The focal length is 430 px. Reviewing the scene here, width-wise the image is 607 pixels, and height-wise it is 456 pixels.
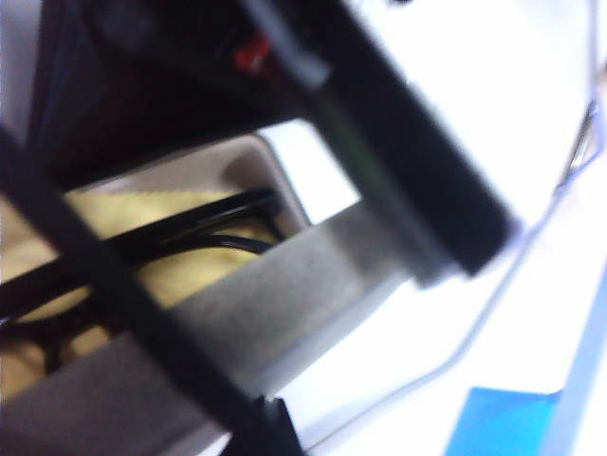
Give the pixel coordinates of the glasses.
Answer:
[142, 249]

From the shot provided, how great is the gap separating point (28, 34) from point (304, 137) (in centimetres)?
10.1

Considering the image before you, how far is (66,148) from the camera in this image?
0.108 m

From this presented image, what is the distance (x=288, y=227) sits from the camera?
175 mm

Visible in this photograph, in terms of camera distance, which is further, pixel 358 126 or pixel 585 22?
pixel 585 22

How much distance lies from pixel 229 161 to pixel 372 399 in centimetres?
11.7

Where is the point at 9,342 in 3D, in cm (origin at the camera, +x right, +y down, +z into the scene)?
(-8.7, 3.3, 12.4)

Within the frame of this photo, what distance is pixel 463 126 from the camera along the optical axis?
0.786 feet

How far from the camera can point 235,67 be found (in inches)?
2.90

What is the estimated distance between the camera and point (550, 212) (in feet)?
0.903

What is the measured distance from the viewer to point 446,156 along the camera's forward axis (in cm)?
6.8

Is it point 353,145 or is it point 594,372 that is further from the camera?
point 594,372

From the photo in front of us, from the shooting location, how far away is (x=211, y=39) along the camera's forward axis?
71 millimetres

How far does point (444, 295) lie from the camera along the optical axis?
0.217 m

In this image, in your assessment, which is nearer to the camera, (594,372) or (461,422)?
(461,422)

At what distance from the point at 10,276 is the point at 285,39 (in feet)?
0.354

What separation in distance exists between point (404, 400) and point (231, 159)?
0.429 ft

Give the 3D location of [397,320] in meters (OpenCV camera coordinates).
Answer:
(0.040, 0.042, 0.199)
